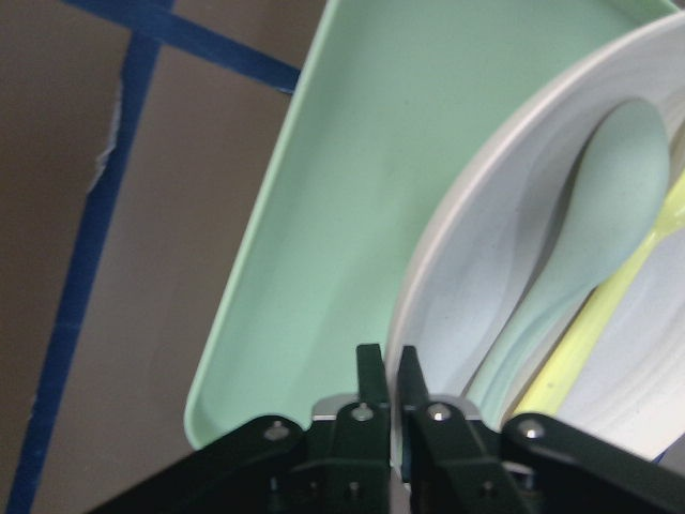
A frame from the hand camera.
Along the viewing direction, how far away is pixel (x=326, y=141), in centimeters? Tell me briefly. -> Along the camera's viewing axis, pixel (x=326, y=141) is 21.3 cm out.
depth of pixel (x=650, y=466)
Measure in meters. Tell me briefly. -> Pixel (x=650, y=466) is at a depth of 0.092 m.
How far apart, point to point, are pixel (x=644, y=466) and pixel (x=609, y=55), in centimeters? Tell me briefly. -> In the real scene, pixel (x=644, y=466) and pixel (x=609, y=55) are separated by 9.7 cm, point to point.
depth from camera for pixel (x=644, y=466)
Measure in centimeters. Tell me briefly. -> From where the picture was taken, pixel (x=644, y=466) is about 9.2 cm away.
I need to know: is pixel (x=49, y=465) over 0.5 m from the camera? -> no
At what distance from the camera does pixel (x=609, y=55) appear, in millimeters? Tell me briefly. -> In this image, the depth of pixel (x=609, y=55) is roughly 127 mm.
